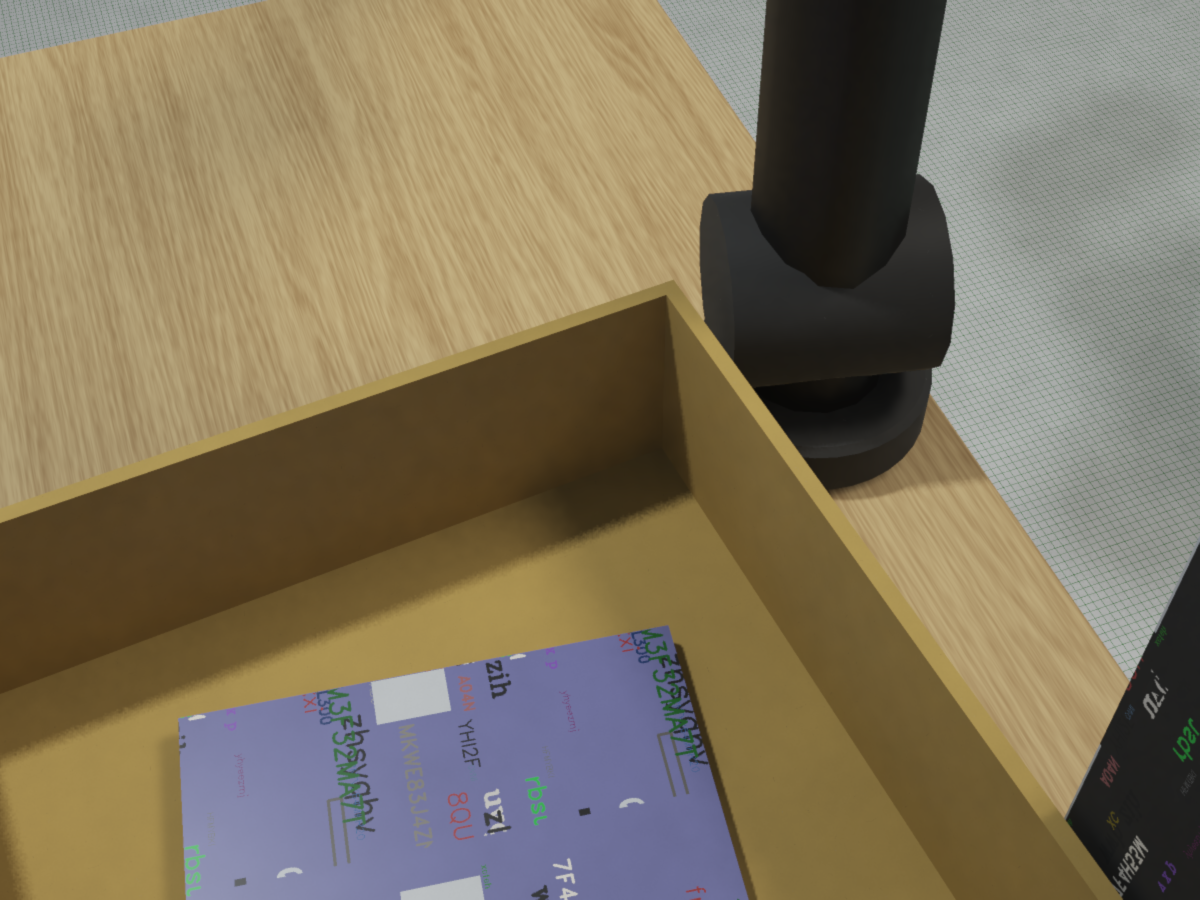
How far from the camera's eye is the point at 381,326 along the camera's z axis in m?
0.907

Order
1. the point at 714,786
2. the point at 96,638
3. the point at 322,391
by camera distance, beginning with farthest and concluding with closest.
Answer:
the point at 322,391
the point at 96,638
the point at 714,786

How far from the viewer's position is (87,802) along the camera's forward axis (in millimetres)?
707

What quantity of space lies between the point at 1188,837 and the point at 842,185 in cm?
32.4

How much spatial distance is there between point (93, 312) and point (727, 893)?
20.51 inches

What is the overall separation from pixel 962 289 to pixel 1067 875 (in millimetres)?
1290

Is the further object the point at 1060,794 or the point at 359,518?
the point at 359,518

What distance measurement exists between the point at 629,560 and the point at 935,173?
4.140ft

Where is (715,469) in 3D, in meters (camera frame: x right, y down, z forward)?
(0.058, 0.010, 0.771)

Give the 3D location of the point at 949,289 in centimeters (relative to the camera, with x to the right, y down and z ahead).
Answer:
(17.1, -7.9, 74.9)

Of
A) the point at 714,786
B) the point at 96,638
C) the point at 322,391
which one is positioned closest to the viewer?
the point at 714,786

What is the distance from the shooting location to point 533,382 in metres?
0.753

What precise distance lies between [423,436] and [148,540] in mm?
138

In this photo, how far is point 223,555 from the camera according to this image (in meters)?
0.744

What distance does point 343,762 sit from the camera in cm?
70.2

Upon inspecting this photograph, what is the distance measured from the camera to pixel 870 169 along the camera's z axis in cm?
68.9

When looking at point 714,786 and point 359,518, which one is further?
point 359,518

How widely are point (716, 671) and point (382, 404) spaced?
208 millimetres

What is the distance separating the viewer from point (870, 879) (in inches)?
26.67

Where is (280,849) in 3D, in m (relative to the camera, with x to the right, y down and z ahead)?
(-0.141, 0.177, 0.675)

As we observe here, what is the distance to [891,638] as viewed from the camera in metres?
0.639

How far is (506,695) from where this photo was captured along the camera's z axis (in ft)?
2.373

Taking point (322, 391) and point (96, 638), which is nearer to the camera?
point (96, 638)
